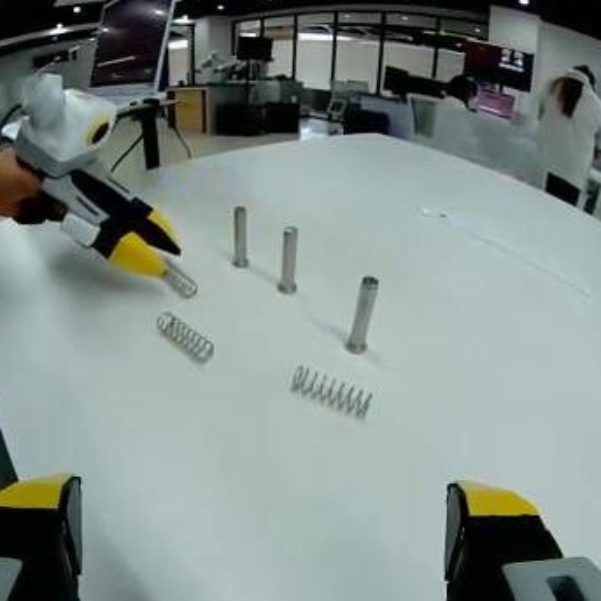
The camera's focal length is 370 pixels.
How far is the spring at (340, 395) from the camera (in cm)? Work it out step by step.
Real size ~ 5.4 cm
Edges: (293, 377), (369, 407)
Apparent size = sqrt((369 - 293)**2 + (407 - 377)**2) = 82 px
Distance = focal length * real size / apparent size = 370 * 5.4 / 82 = 24.4 cm
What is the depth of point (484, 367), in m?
0.253
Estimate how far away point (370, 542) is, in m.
0.157
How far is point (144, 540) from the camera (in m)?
0.158
